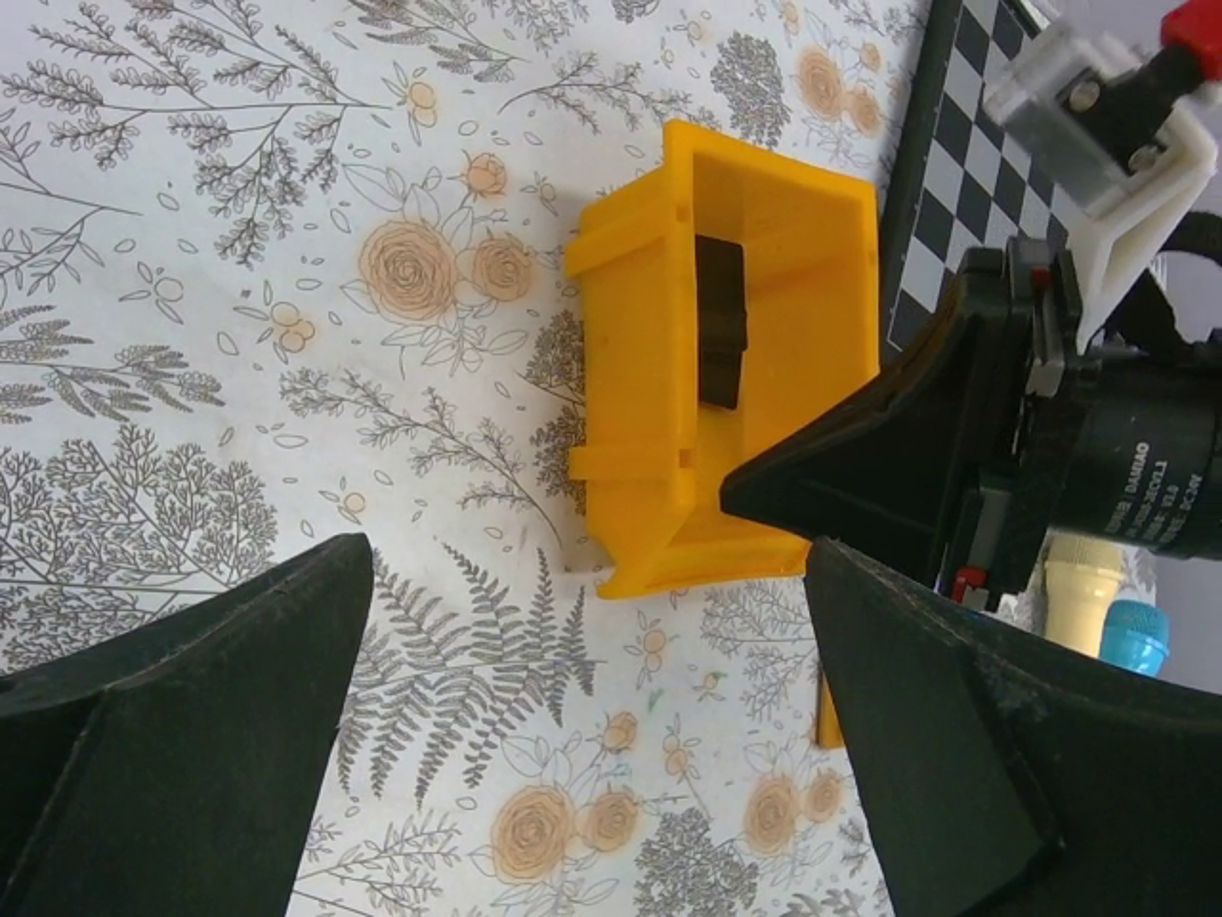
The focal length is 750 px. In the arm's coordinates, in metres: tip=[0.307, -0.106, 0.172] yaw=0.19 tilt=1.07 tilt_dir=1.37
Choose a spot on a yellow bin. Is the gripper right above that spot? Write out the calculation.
Yellow bin: pixel (659, 449)
Spot straight below the gripper: (349, 538)
Gap right in the picture ≈ 0.091 m
Gap up in the picture ≈ 0.033 m
Picture right, in the arm's axes = (cos(yaw), sin(yaw)) = (cos(0.19), sin(0.19)) = (0.982, 0.189)
Picture up, in the arm's axes = (-sin(yaw), cos(yaw)) = (-0.189, 0.982)
Move = gap right * picture right + gap up * picture up = 0.091 * (0.982, 0.189) + 0.033 * (-0.189, 0.982) = (0.083, 0.050) m
New position = tip + move = (0.307, -0.106) + (0.083, 0.050) = (0.390, -0.056) m
Length of the move = sqrt(0.083^2 + 0.050^2) = 0.097 m
Lined up (within 0.02 m)? 0.097 >= 0.02, so no
